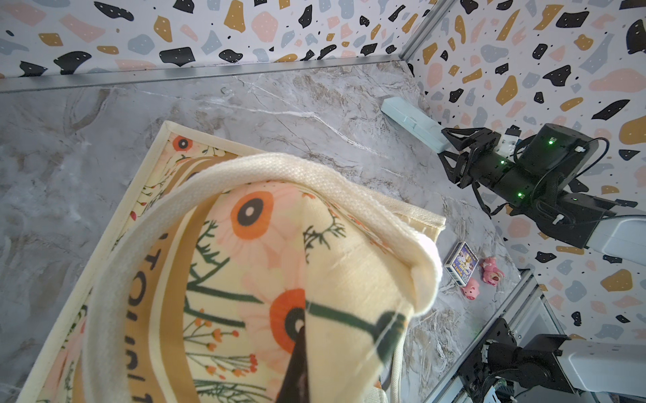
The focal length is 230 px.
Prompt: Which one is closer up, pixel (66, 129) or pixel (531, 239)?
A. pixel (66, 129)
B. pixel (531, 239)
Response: A. pixel (66, 129)

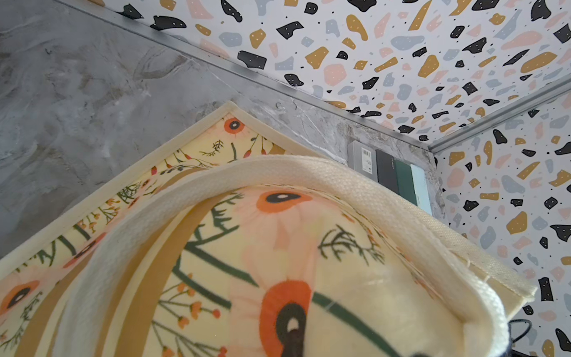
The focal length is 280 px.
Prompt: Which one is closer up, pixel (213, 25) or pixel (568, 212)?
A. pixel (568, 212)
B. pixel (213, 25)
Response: B. pixel (213, 25)

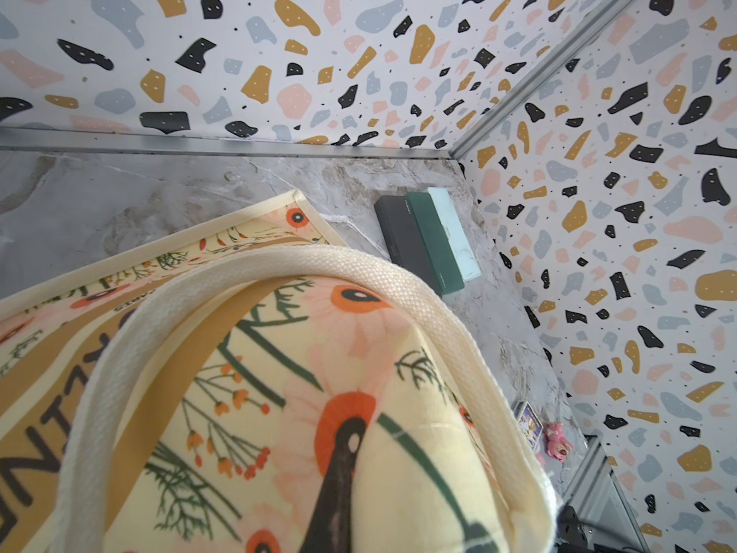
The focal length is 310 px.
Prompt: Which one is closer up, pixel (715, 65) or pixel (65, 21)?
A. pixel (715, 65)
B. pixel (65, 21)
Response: B. pixel (65, 21)

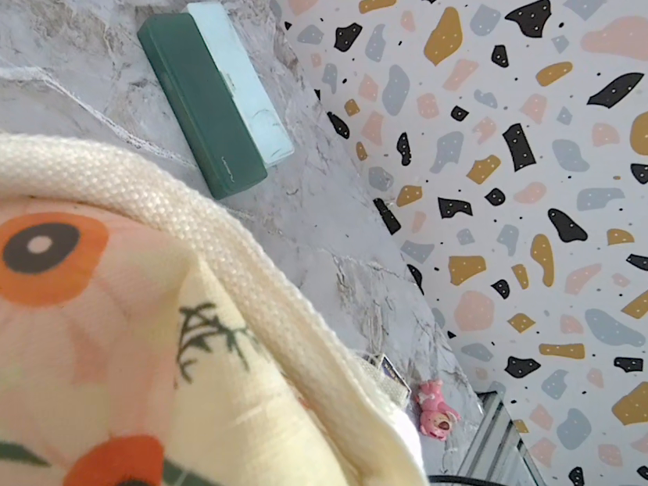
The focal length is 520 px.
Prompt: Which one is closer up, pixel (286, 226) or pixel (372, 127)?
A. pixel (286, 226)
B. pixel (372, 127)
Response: A. pixel (286, 226)

